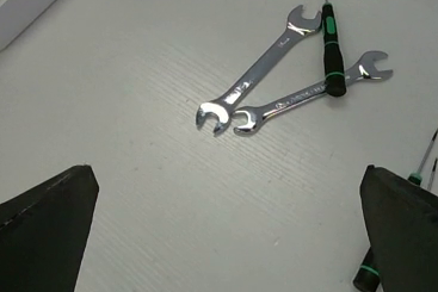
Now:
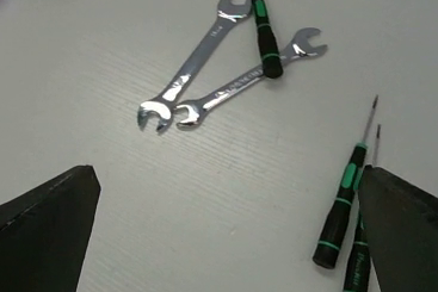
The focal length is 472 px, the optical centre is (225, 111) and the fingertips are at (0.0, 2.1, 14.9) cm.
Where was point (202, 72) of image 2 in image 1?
[264, 80]
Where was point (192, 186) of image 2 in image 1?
[242, 191]
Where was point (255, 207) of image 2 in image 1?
[301, 222]
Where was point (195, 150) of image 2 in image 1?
[248, 157]
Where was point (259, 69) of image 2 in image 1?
[322, 85]
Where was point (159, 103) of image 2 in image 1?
[219, 105]
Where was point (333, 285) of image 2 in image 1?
out of view
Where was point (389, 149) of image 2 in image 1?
out of view
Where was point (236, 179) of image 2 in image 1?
[286, 191]
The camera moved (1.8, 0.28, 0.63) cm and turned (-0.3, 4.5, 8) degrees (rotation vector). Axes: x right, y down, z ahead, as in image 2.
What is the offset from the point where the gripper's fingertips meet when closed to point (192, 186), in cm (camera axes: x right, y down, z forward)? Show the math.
Match in image 1: (242, 191)
Lens distortion: small
With the camera's turn undone = (242, 191) rotated by (0.3, -4.5, -8) degrees = (216, 188)
Disparity in x = 216 - 192 = 24 px
Pixels from centre = 216 - 225 = -9 px
Depth = (focal length × move right - pixels from centre × move ahead) / disparity = (472 × 1.8 - (-9) × 0.63) / 24 = (849.6 - (-5.67)) / 24 = 855.27 / 24 = 35.6 cm
Right of the camera = (x - centre x) × depth / focal length = (192 - 225) × 35.6 / 472 = -2.5 cm
Down from the camera = (y - centre y) × depth / focal length = (186 - 111) × 35.6 / 472 = 5.7 cm
Offset = (right, down, depth) - fingertips = (-2.5, 5.7, 35.6) - (0.0, 2.1, 14.9) = (-2.5, 3.6, 20.7) cm
Between the fingers? no
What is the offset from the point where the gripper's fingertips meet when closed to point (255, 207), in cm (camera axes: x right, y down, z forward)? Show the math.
Match in image 1: (301, 222)
Lens distortion: small
With the camera's turn undone = (301, 222) rotated by (0.3, -4.5, -8) degrees = (278, 209)
Disparity in x = 278 - 255 = 23 px
Pixels from centre = 278 - 225 = 53 px
Depth = (focal length × move right - pixels from centre × move ahead) / disparity = (472 × 1.8 - 53 × 0.63) / 23 = (849.6 - 33.39) / 23 = 816.21 / 23 = 35.5 cm
Right of the camera = (x - centre x) × depth / focal length = (255 - 225) × 35.5 / 472 = 2.3 cm
Down from the camera = (y - centre y) × depth / focal length = (207 - 111) × 35.5 / 472 = 7.2 cm
Offset = (right, down, depth) - fingertips = (2.3, 7.2, 35.5) - (0.0, 2.1, 14.9) = (2.3, 5.1, 20.6) cm
Between the fingers? no
